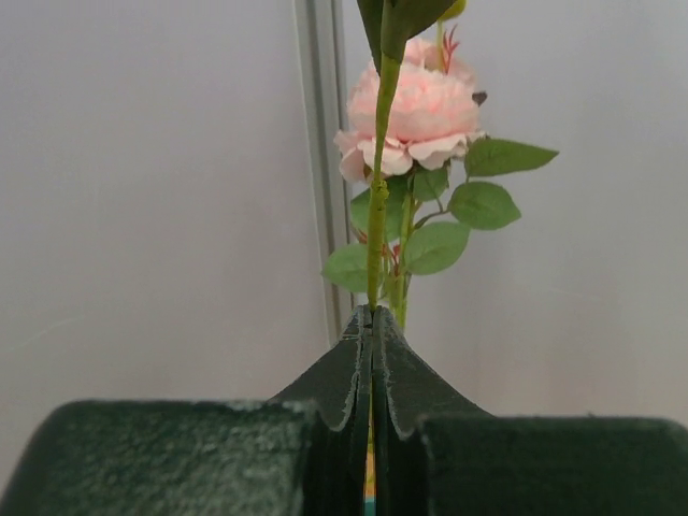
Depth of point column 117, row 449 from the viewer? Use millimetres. 32 millimeters
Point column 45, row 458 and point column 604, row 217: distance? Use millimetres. 435 millimeters
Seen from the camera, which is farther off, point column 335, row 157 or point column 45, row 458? point column 335, row 157
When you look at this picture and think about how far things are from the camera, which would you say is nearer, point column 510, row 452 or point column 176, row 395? point column 510, row 452
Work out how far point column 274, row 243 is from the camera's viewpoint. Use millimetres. 430 millimeters
